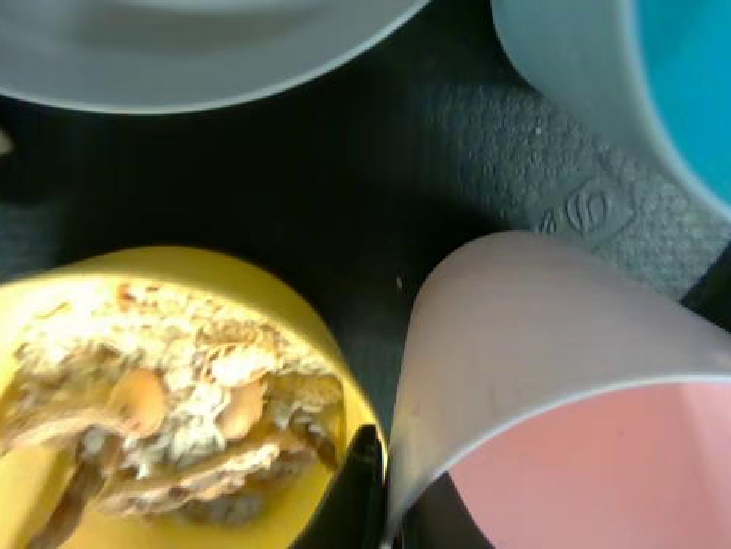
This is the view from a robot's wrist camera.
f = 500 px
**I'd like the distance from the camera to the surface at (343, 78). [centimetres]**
13.1 cm

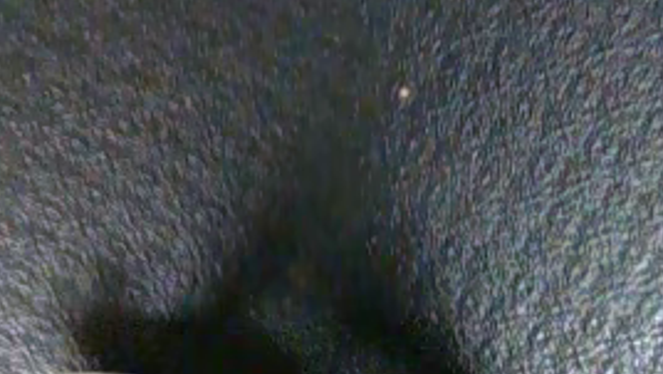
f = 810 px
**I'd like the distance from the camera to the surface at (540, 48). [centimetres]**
9.7 cm

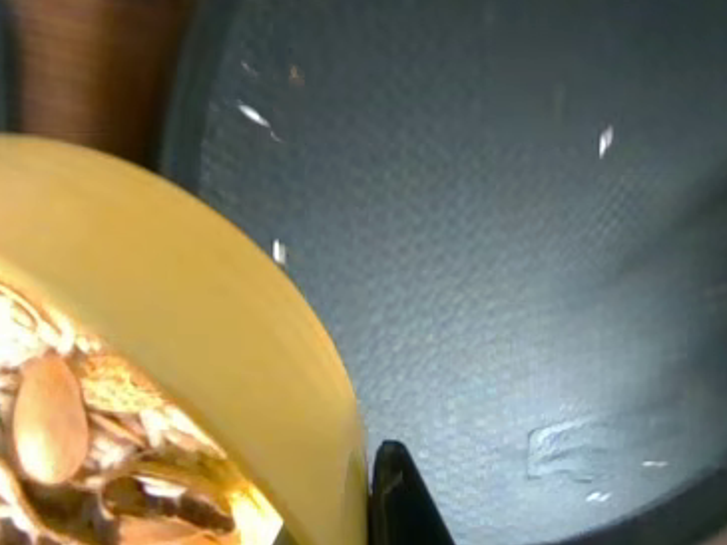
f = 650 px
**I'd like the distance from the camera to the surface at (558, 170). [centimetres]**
23.9 cm

